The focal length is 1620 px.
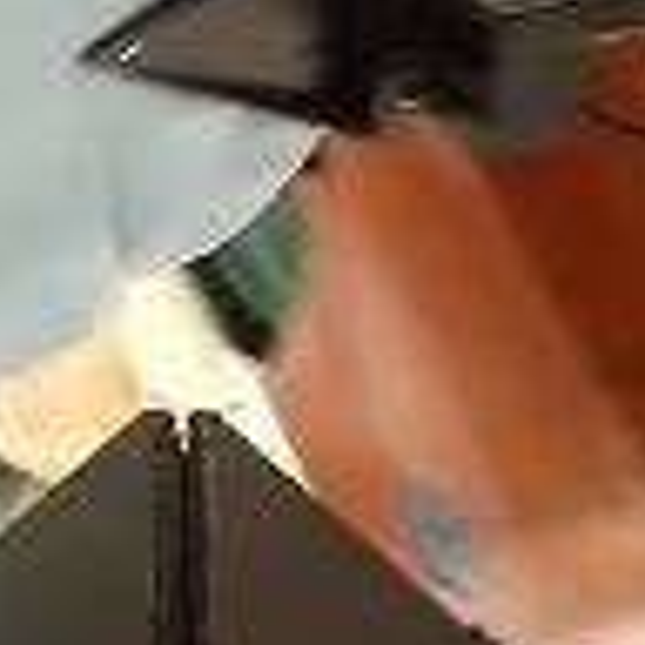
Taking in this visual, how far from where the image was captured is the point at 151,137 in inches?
15.86

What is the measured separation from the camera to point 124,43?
0.382 meters

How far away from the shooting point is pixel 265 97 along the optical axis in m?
0.402

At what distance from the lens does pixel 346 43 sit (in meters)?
0.405

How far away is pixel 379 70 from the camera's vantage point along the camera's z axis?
0.413 metres

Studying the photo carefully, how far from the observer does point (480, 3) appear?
403 mm

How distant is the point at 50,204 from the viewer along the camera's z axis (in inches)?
15.99

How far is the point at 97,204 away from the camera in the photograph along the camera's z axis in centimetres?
40.8

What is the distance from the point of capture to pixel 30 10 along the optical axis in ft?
1.247
